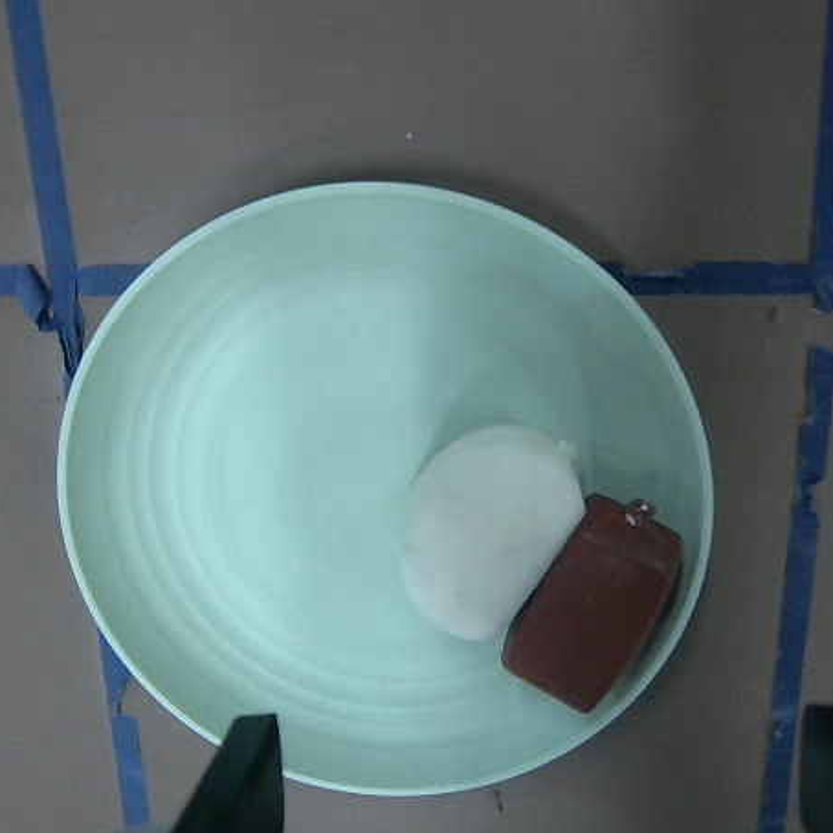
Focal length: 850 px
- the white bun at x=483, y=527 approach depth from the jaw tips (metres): 0.10
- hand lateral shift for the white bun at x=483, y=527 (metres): left by 0.01
